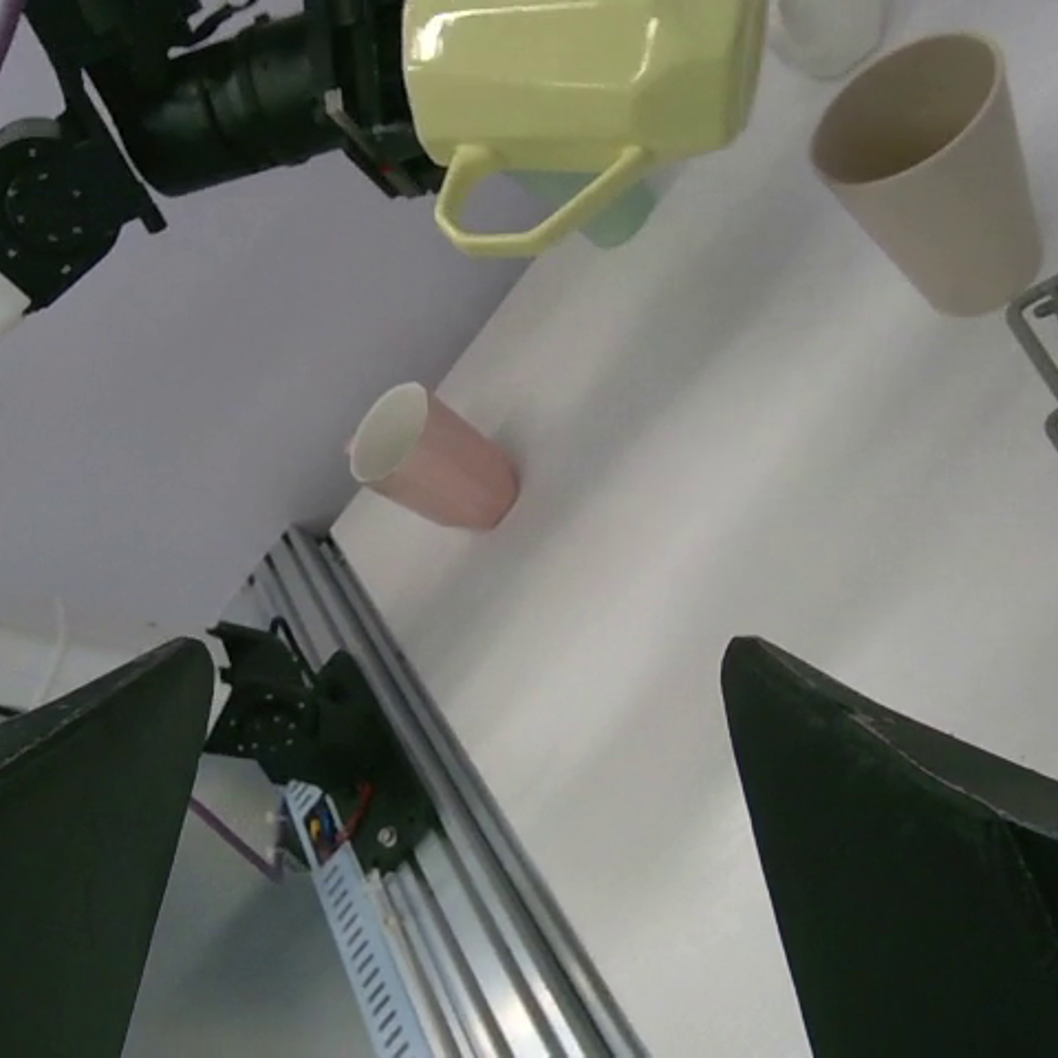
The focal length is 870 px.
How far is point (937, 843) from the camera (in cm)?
8.2
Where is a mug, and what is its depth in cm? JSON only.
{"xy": [578, 80], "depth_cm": 28.1}
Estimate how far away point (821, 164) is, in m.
0.428
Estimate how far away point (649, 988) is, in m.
0.437
